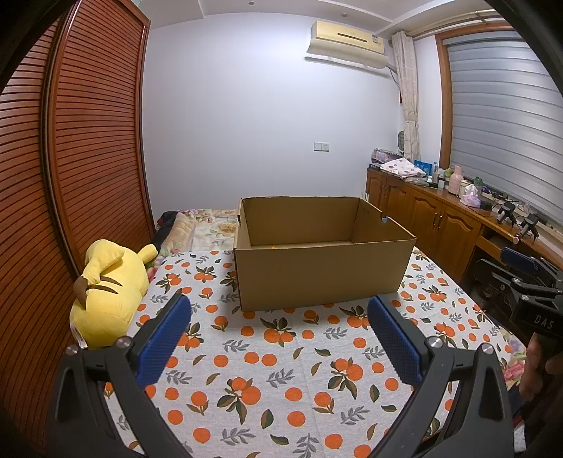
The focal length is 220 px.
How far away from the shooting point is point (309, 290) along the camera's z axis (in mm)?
332

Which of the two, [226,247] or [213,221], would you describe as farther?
[213,221]

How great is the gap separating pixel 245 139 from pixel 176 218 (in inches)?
47.47

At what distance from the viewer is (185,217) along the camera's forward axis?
1190 mm

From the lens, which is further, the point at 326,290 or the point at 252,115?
the point at 252,115

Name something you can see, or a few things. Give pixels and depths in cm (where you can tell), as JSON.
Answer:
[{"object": "yellow plush toy", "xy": [109, 285], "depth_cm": 43.1}, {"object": "cardboard box", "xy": [322, 259], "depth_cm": 30.4}, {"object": "orange-print sheet", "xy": [267, 370], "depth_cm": 24.1}, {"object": "brown wardrobe", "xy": [70, 176]}]

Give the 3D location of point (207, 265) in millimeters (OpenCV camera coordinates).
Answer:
(-159, 71, 455)

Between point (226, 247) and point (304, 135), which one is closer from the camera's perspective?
point (226, 247)

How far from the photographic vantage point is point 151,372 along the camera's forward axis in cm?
6.2

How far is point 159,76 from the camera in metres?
1.484

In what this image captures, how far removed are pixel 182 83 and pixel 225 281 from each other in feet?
6.963

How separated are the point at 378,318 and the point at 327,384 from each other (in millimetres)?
191

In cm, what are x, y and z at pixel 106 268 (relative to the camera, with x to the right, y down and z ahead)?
(-50.9, 10.3, 47.7)

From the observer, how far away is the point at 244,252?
0.285 meters

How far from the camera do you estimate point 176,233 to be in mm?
970

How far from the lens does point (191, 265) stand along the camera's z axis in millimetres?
454

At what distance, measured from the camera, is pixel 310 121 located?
6.430ft

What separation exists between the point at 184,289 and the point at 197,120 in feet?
6.393
